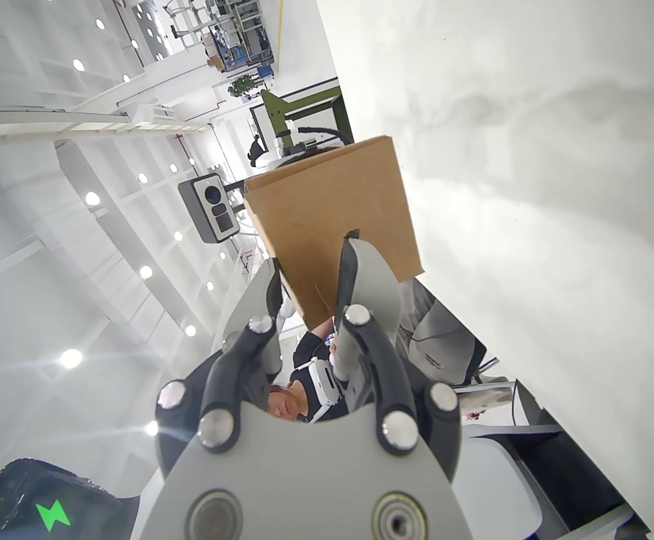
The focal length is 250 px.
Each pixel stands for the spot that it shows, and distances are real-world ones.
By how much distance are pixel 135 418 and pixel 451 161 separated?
16.382ft

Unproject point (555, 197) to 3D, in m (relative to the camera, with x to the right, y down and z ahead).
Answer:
(0.187, -0.048, 0.173)

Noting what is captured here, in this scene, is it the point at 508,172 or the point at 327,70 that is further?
the point at 327,70

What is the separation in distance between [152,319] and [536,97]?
513.4 cm

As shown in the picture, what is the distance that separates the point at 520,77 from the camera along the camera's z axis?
0.16 m

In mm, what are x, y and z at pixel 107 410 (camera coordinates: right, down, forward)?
(-2914, 2130, 3249)

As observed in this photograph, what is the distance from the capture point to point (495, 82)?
0.597ft

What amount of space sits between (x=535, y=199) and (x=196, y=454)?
271mm

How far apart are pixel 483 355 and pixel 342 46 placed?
878 mm

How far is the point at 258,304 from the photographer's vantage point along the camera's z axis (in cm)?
9.6

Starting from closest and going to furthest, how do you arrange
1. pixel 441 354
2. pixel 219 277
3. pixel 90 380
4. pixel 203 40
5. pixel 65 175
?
pixel 441 354
pixel 90 380
pixel 65 175
pixel 203 40
pixel 219 277

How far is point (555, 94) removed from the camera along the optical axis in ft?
0.47

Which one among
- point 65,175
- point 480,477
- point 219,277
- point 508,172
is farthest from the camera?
point 219,277

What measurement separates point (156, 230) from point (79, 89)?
2.64 metres

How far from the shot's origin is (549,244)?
193 millimetres

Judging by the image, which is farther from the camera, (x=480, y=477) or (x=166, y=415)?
(x=480, y=477)

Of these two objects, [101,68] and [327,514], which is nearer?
[327,514]

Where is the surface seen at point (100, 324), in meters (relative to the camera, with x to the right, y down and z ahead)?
(-3.211, 0.982, 3.560)

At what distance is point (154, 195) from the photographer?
5061 millimetres

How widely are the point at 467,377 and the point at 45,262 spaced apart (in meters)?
4.83

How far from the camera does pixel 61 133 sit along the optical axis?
11.303 ft

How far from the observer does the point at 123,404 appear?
11.427 feet

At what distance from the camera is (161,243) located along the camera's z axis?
15.800 feet
